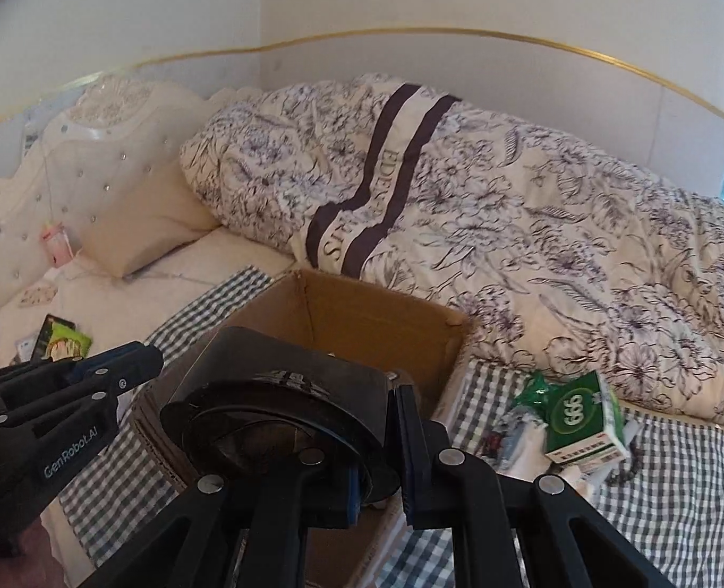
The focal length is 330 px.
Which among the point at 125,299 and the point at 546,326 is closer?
the point at 546,326

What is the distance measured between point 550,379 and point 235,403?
1.474 feet

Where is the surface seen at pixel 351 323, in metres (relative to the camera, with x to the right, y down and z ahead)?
(-0.013, 0.036, 0.397)

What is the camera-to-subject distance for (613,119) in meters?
0.728

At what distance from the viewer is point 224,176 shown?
70.7 centimetres

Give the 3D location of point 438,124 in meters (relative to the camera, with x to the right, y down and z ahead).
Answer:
(0.173, -0.396, 0.678)

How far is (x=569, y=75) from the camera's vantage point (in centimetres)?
73.9

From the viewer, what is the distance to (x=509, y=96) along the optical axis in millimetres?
898

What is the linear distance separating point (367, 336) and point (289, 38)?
1.545m

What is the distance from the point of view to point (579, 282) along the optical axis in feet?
1.432

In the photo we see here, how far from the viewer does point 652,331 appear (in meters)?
0.349

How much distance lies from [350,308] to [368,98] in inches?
23.74

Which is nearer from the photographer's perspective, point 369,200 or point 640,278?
point 640,278

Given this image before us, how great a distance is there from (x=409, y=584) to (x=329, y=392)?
0.928 feet

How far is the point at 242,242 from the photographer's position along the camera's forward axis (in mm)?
761

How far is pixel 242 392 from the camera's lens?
0.268 feet

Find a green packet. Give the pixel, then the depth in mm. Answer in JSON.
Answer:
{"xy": [582, 414], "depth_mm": 278}

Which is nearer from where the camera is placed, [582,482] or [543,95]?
[582,482]
